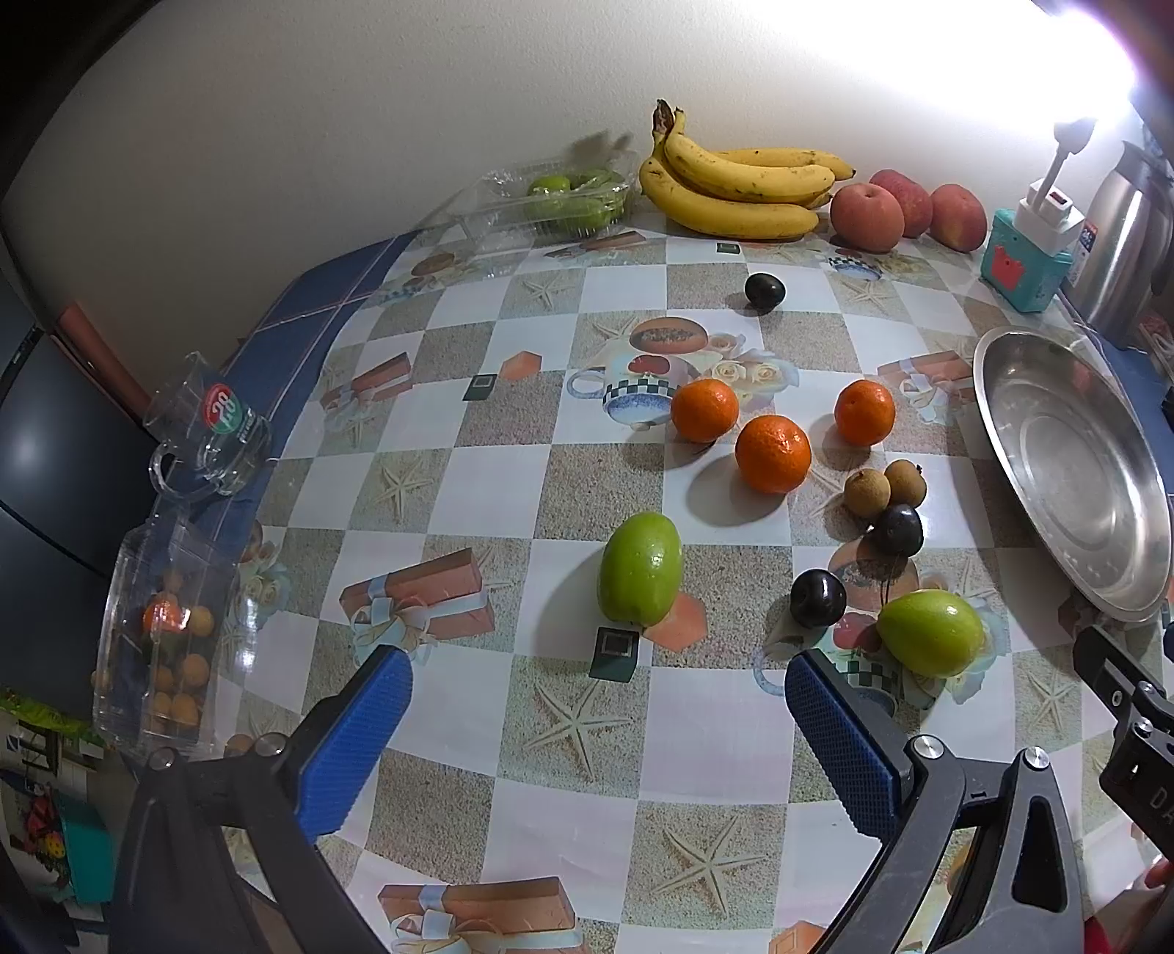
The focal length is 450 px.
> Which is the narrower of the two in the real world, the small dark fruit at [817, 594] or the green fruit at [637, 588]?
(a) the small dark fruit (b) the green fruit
a
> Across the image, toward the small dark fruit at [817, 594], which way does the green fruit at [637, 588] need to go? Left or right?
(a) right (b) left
a
